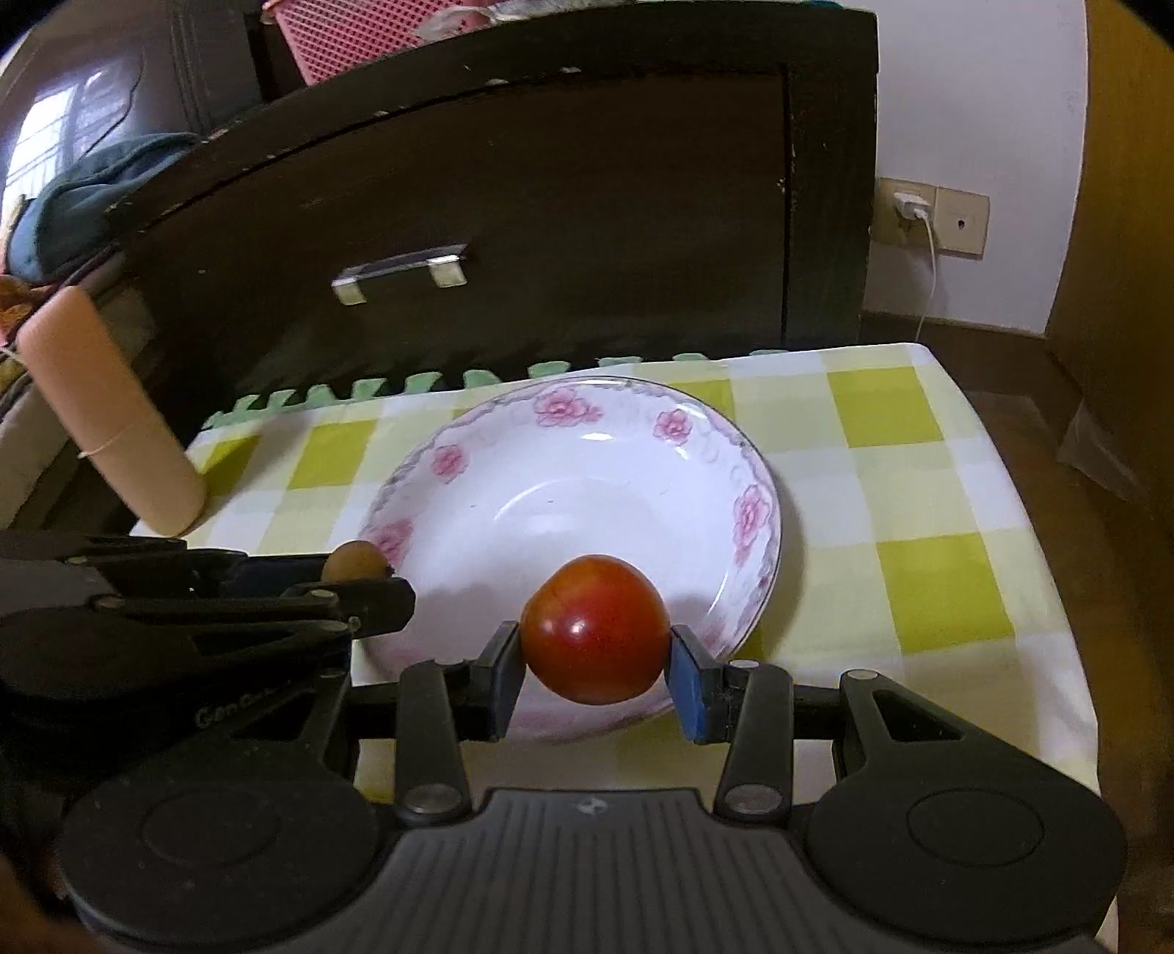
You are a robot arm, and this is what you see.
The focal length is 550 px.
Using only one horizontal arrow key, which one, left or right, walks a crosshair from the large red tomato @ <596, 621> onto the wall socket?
right
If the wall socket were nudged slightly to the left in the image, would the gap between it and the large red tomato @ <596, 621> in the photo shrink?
yes
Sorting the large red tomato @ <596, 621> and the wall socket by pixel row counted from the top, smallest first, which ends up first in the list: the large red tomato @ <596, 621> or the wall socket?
the wall socket
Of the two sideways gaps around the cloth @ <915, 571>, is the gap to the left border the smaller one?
no
